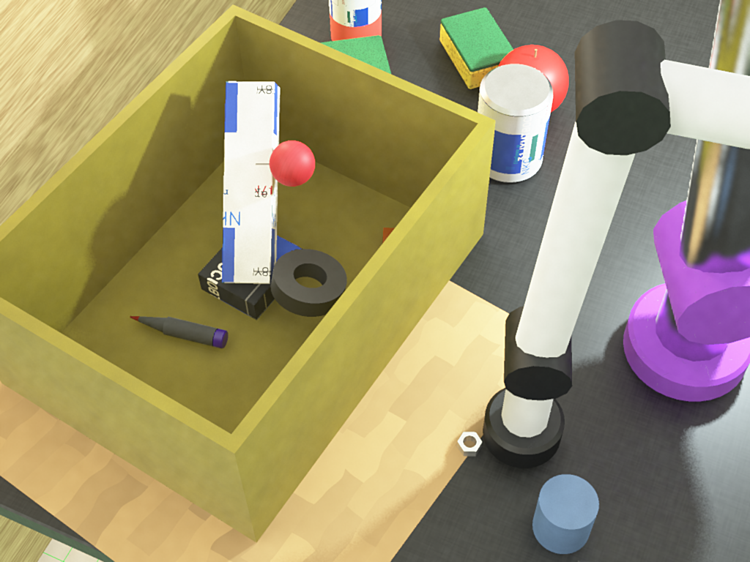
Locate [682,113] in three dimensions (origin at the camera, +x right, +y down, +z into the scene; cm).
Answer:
(17.9, -9.8, 65.5)

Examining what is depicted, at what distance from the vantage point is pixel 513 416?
0.975 metres

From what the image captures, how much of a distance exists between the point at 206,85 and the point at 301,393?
0.380m

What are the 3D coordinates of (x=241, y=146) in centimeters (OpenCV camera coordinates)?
(-12.7, -12.7, 106.6)

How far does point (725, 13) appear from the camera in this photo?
0.732m

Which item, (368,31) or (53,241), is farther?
(368,31)

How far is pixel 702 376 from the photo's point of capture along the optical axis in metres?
1.029

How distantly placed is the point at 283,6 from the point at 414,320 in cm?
117.8

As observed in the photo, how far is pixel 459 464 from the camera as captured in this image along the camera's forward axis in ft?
3.340

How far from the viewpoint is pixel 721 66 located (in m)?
0.762

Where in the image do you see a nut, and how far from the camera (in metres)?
[470,437], 1.027 metres

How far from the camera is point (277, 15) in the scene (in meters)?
2.099

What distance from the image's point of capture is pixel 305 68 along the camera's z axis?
111.7 centimetres

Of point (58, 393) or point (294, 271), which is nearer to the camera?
point (58, 393)

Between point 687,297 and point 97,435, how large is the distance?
53.1 centimetres

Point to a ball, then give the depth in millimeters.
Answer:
[291,163], 1034 millimeters

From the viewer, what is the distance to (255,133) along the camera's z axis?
3.495ft

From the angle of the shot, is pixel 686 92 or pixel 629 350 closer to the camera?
pixel 686 92

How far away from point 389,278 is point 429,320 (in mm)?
151
